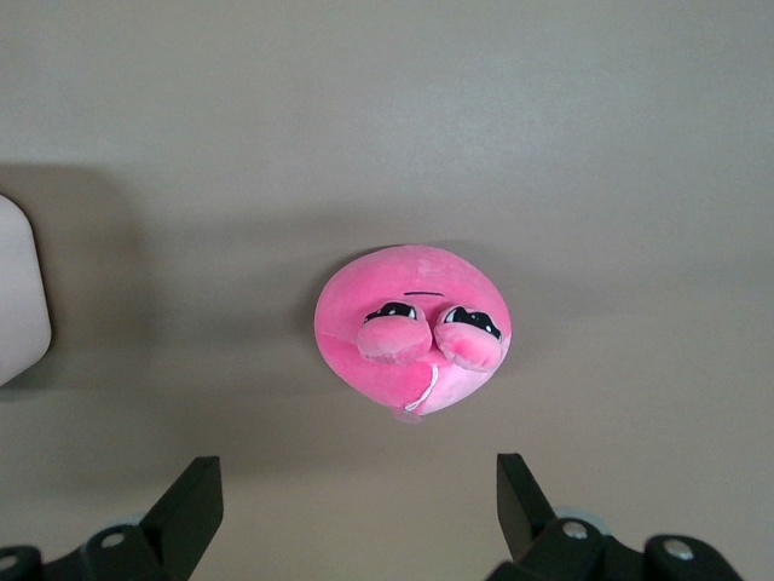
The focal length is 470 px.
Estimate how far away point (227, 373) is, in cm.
53.6
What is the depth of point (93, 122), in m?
0.466
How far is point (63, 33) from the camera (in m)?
0.447
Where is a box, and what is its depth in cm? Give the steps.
Location: (17, 291)
Edge pixels: (26, 216), (26, 369)
Span in pixels = 369 − 216 = 153 px
True span ≈ 15.7 cm
Distance from the camera = focal length × true span / span in pixels = 470 × 15.7 / 153 = 48.2 cm
